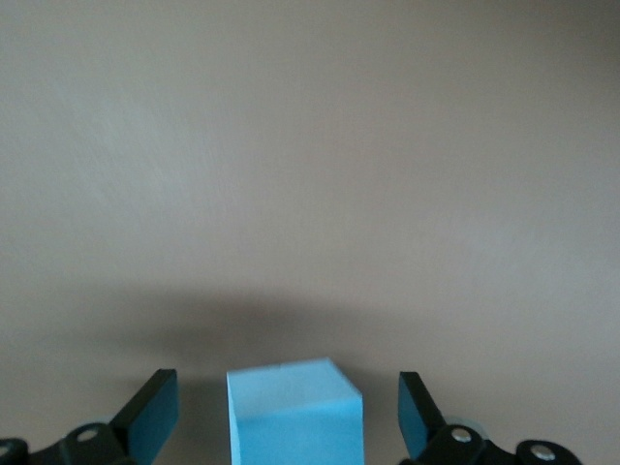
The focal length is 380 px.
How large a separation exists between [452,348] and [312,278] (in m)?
0.109

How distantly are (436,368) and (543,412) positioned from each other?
9.7 cm

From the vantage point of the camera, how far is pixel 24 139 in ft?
0.622

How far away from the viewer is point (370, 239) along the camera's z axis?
0.766ft

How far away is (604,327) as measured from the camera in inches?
11.08

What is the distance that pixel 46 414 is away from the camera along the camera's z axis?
0.194 m

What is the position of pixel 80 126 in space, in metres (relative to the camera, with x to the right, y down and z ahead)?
(-0.120, -0.057, 0.192)

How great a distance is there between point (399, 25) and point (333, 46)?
1.87 inches

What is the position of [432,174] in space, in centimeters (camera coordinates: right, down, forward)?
(7.8, -4.0, 24.4)

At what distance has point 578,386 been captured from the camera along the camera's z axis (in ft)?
0.907

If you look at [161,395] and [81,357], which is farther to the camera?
[81,357]

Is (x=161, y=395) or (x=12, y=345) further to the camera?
(x=12, y=345)

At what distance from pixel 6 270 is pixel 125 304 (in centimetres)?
5.9

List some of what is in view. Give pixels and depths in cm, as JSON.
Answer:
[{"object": "blue block", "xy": [293, 412], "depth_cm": 15.6}]

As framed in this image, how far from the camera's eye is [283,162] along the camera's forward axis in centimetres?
21.9

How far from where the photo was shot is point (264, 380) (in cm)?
19.3

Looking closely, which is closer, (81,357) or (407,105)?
(81,357)

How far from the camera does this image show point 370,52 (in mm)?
232
